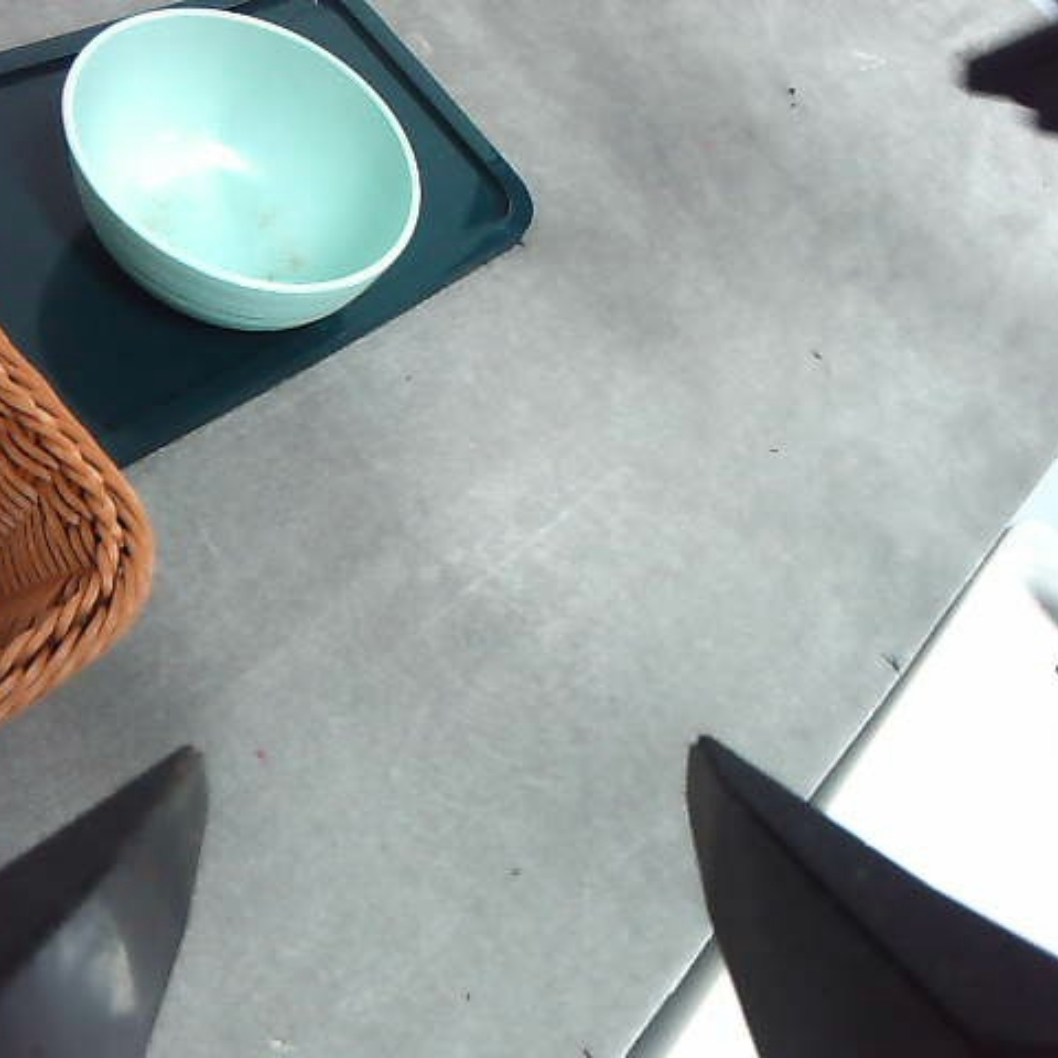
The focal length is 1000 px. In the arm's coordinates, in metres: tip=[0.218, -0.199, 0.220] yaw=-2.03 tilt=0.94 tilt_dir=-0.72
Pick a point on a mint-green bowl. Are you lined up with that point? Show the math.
Mint-green bowl: pixel (245, 170)
Spot straight below the gripper: (222, 977)
Gap right in the image ≈ -0.026 m (measured in the arm's xy plane; from this camera angle, the point appears right of the landing spot)
Gap up in the image ≈ 0.288 m
Image right, in the arm's axes = (cos(yaw), sin(yaw)) = (cos(-2.03), sin(-2.03)) = (-0.443, -0.896)
Image up, in the arm's axes = (-sin(yaw), cos(yaw)) = (0.896, -0.443)
Move = gap right × image right + gap up × image up = -0.026 × (-0.443, -0.896) + 0.288 × (0.896, -0.443) = (0.270, -0.104) m
New position = tip + move = (0.218, -0.199) + (0.270, -0.104) = (0.488, -0.303) m
Distance to move = √(0.270² + (-0.104)²) = 0.289 m
Lined up (within 0.02 m)? 0.289 ≥ 0.02, so no
